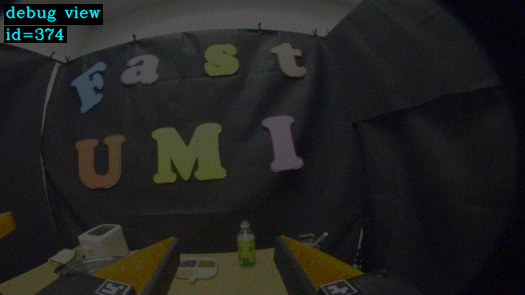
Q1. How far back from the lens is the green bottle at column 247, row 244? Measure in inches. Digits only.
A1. 23.5

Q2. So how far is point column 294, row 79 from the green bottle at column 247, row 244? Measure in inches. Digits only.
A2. 37.9

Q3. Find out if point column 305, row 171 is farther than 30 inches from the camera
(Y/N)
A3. Y

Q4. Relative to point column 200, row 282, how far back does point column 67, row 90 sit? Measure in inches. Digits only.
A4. 8.3

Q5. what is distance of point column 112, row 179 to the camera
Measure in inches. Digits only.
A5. 30.3

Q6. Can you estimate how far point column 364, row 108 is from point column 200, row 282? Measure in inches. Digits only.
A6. 45.1

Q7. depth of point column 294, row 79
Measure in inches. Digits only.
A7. 41.7

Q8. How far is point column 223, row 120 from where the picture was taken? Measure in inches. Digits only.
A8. 37.4

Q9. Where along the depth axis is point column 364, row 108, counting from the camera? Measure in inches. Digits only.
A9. 36.9

